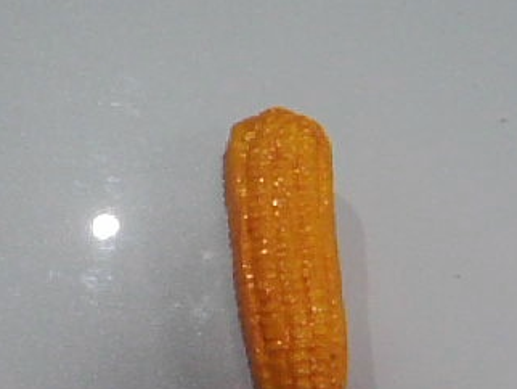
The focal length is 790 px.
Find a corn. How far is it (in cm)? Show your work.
Location: (281, 150)
Edges: (234, 281), (338, 272)
Span in the image = sqrt((338 - 234)^2 + (281 - 272)^2) = 104 px
Actual span ≈ 3.9 cm
Distance = focal length * actual span / span in the image = 790 * 3.9 / 104 = 29.6 cm
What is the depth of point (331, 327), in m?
0.289
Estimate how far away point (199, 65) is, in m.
0.385
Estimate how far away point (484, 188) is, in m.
0.355
